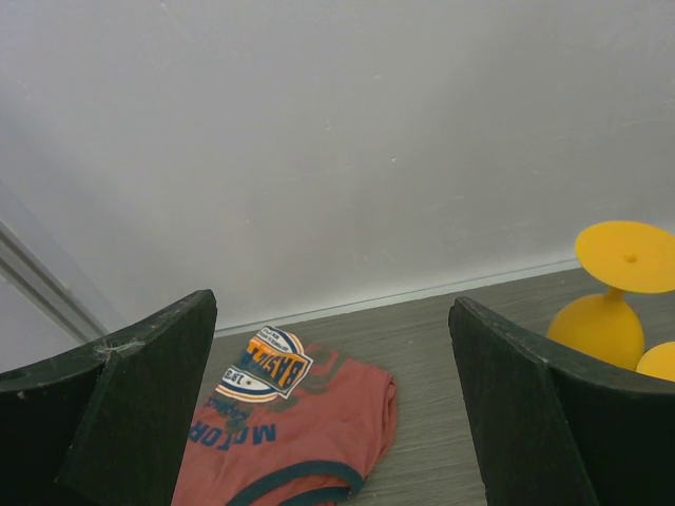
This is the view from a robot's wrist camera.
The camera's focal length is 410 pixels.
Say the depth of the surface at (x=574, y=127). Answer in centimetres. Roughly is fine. Around 48 centimetres.
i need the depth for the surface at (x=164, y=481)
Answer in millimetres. Around 107 millimetres.
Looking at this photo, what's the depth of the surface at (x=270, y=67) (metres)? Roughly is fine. Around 0.40 metres.
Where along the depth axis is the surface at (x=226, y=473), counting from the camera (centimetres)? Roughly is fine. Around 45 centimetres.
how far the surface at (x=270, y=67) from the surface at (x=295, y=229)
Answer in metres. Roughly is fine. Around 0.21 metres.
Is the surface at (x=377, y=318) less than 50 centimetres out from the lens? No.
